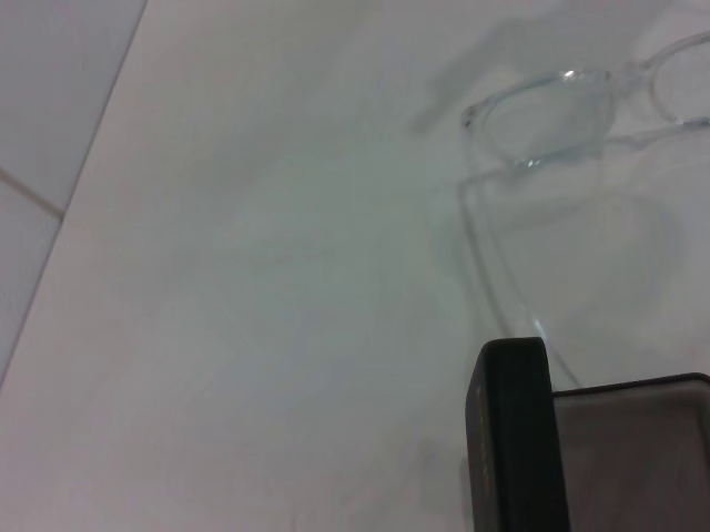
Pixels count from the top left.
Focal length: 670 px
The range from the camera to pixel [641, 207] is three hundred sixty-seven millimetres.
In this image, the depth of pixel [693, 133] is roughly three hundred sixty-nine millimetres.
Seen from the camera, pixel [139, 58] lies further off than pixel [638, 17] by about one hundred seventy-one millimetres.
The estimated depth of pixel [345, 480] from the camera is three hundred sixty-eight millimetres.
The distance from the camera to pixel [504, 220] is three hundred seventy-nine millimetres.
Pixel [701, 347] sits three hundred forty-two millimetres from the camera.
